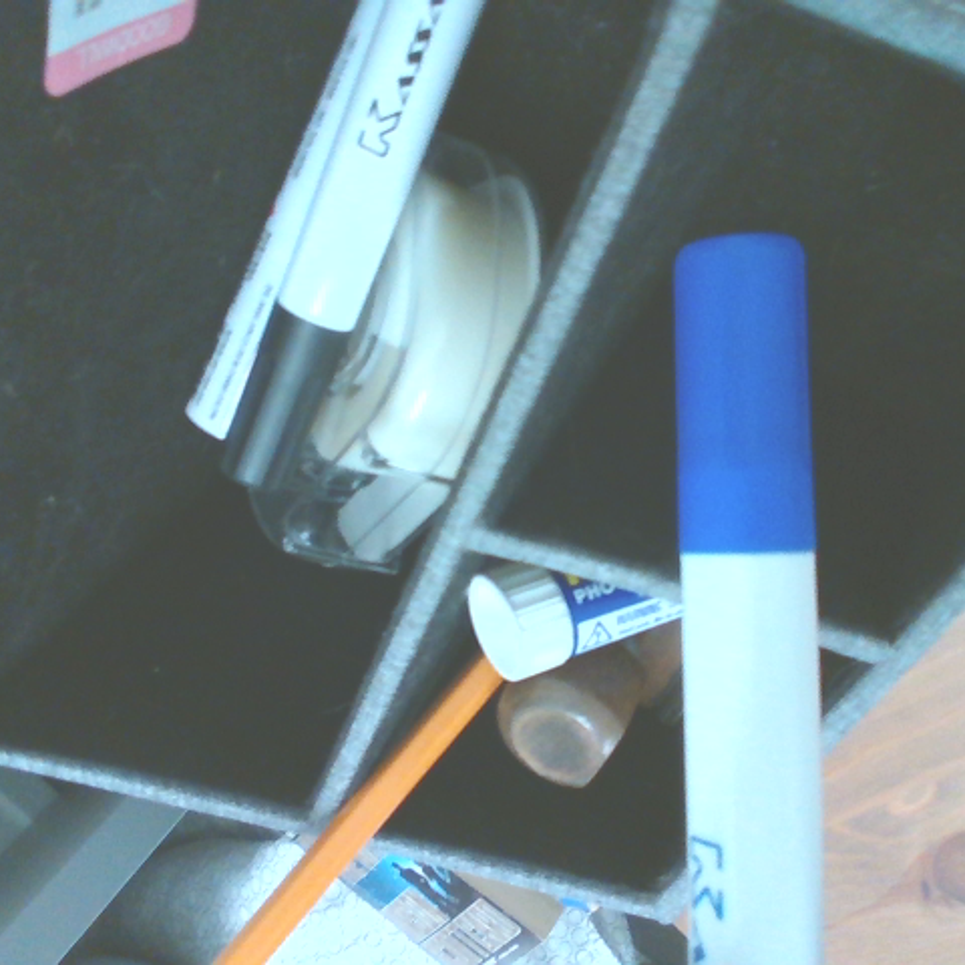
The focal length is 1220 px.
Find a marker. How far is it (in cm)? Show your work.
Pixel: (421, 39)
Endpoints: (305, 220), (384, 250)
Size in pixels = √((384 − 305)² + (250 − 220)²) = 85 px
Real size ≈ 1.5 cm
Distance = focal length × real size ÷ size in pixels = 1220 × 1.5 ÷ 85 = 21.5 cm
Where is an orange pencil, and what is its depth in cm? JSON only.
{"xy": [366, 813], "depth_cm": 23.3}
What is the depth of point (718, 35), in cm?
14.8
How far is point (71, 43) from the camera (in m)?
0.159
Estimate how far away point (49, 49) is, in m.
0.157
